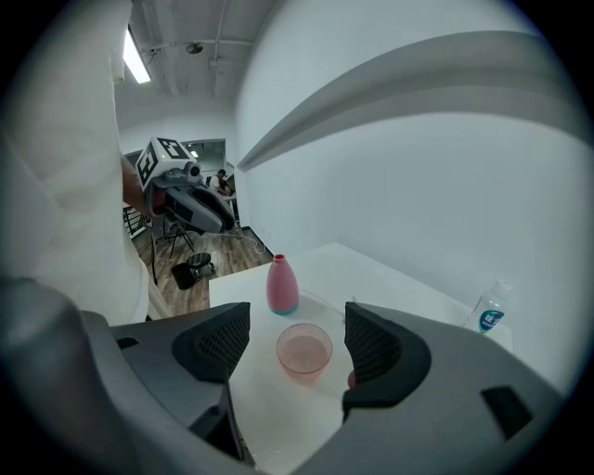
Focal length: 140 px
- object width the pink bottle-shaped container: 7.3 centimetres
- depth reading for the pink bottle-shaped container: 30.5 centimetres
